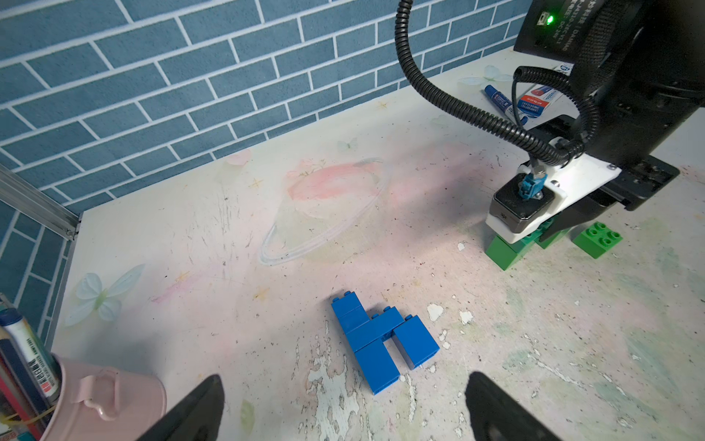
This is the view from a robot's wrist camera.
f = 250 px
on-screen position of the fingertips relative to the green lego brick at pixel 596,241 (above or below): below
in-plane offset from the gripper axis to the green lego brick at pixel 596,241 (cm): right: 31 and down: 5
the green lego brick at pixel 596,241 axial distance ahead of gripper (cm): 21
